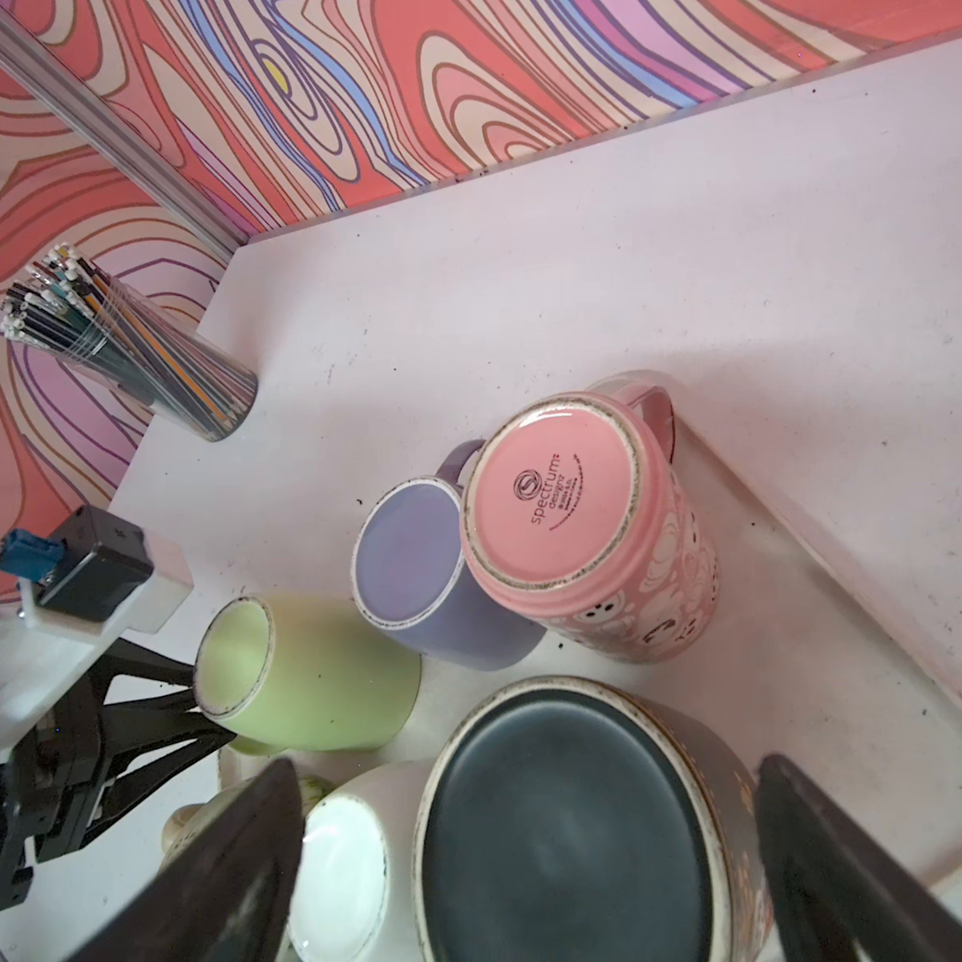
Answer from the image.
For the pink mug at 589,549 to end up at the tray at 809,679, does it shift right or left?
Answer:
right
To get to the green mug at 306,679 in this view, which way must the tray at 809,679 slide, left or right?
Answer:
left
